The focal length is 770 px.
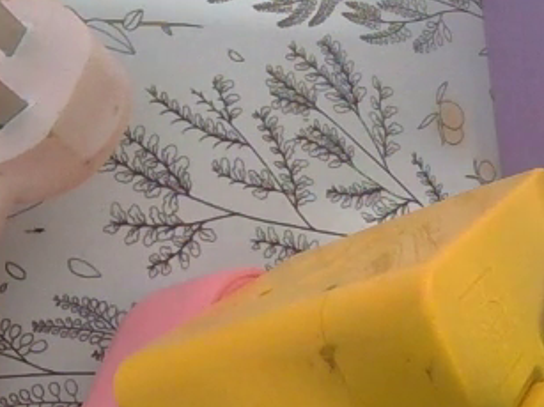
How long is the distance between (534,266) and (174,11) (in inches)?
4.67

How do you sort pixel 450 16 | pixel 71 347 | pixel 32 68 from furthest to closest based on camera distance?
pixel 450 16, pixel 71 347, pixel 32 68

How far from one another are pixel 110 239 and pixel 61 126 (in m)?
0.040

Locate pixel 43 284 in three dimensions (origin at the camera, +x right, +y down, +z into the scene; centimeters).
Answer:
(-4.6, 1.7, 16.9)

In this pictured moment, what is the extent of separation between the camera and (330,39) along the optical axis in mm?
212

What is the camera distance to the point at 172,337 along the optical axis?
11.3cm

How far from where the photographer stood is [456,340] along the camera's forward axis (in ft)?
0.289

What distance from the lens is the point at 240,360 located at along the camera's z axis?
0.100m

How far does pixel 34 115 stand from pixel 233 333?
6.3 cm

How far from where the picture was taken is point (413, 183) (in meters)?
0.215

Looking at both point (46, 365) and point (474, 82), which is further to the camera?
point (474, 82)

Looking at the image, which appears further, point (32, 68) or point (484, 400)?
point (32, 68)

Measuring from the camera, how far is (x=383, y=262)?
0.326 ft

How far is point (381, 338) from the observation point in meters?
0.090

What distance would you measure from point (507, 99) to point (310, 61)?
0.065 metres

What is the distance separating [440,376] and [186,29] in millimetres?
129

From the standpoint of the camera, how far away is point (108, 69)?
15.2 centimetres

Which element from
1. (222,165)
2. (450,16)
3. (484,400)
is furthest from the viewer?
(450,16)

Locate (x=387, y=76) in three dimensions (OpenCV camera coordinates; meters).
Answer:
(0.033, -0.036, 0.218)

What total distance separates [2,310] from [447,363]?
0.349ft

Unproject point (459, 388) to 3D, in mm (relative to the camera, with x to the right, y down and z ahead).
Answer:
(22, 22, 87)

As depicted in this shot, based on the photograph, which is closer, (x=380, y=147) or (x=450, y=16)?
(x=380, y=147)

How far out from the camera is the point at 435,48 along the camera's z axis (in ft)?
0.746
